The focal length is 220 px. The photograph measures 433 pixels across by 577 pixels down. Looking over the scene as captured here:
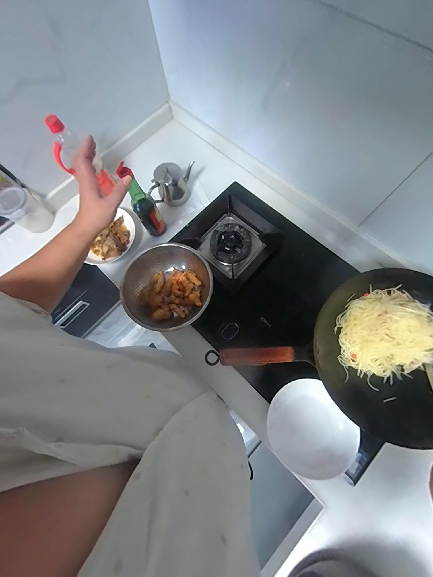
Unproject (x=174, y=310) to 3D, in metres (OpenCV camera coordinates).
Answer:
(-0.119, 0.062, 0.637)

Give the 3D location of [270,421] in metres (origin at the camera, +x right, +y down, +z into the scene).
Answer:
(0.128, 0.318, 0.532)

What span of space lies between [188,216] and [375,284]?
1.850 ft

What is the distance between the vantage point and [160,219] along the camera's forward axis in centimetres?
69.3

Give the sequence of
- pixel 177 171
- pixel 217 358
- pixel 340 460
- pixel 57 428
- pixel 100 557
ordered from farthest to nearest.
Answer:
pixel 177 171
pixel 340 460
pixel 217 358
pixel 57 428
pixel 100 557

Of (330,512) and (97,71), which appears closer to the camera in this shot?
(330,512)

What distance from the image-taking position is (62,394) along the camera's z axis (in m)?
0.203

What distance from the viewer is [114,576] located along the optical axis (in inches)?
5.59

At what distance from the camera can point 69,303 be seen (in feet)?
3.558

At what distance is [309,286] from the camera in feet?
2.490

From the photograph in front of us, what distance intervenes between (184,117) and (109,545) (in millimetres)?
1111

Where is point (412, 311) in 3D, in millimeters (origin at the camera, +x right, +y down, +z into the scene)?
(401, 48, 459)

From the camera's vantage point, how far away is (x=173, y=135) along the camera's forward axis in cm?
89.3

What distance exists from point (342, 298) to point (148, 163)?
874 mm

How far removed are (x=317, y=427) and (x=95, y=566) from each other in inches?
20.72

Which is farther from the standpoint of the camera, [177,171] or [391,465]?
[177,171]

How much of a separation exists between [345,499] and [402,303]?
46.2cm

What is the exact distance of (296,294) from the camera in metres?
0.765

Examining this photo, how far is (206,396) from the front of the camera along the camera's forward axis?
37.7 cm

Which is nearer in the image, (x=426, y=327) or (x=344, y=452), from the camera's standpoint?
(x=426, y=327)

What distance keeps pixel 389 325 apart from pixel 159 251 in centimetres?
58.4

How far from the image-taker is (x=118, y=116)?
2.917 feet

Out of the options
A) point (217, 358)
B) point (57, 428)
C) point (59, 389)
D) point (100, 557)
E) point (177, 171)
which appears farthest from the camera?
point (177, 171)
